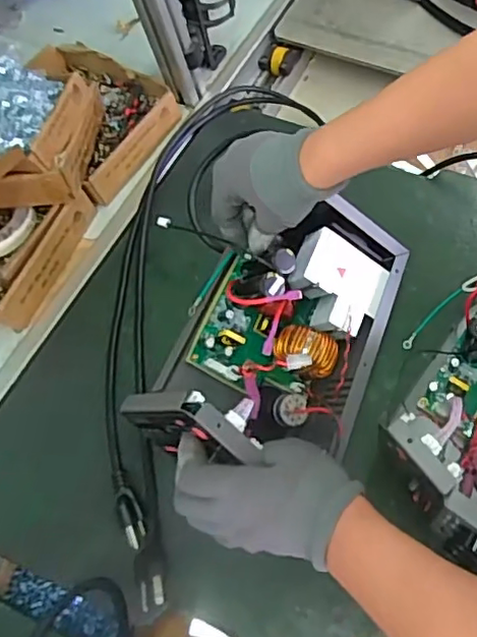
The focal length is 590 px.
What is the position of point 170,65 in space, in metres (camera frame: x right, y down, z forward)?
(-0.089, -0.351, 0.807)

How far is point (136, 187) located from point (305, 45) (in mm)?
354

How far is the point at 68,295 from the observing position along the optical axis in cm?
78.3

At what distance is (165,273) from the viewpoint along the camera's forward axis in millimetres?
755

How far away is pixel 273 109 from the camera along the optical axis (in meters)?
0.824

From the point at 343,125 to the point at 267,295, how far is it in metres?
0.163

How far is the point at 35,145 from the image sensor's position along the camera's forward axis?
68.9 centimetres

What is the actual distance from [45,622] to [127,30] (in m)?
0.795

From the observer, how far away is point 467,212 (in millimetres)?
706

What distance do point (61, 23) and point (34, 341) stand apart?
543 millimetres

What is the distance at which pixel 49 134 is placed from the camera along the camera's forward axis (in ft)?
2.305

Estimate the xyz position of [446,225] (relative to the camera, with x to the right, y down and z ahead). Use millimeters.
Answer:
(264, -120, 705)

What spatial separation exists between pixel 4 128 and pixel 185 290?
26.4 centimetres

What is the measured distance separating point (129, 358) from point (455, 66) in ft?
1.542

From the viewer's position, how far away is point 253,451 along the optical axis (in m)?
0.471

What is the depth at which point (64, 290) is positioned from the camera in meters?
0.780

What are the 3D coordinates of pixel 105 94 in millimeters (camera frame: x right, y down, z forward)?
(-179, -322, 855)

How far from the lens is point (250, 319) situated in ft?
1.835

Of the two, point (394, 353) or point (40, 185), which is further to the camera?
point (40, 185)
